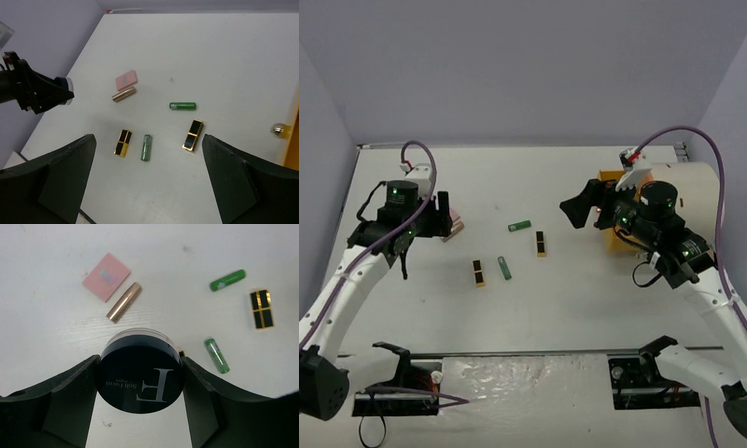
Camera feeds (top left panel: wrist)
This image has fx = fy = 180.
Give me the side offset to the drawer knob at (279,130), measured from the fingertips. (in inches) 7.3 in to the right
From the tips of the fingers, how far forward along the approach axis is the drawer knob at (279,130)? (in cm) About 6.8 cm
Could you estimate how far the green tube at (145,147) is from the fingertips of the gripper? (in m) About 0.335 m
